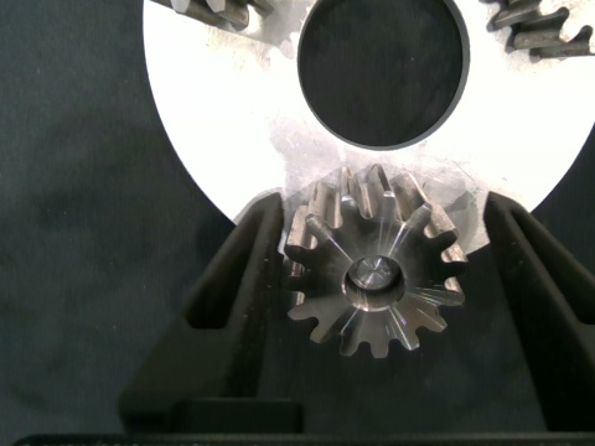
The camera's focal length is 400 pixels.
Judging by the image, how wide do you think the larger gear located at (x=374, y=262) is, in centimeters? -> 4.6cm
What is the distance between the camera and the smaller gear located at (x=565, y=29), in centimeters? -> 8.7cm
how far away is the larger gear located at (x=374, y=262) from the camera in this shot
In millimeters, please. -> 108mm
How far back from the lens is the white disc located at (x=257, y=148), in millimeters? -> 124mm
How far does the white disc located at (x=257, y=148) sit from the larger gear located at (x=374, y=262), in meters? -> 0.051m
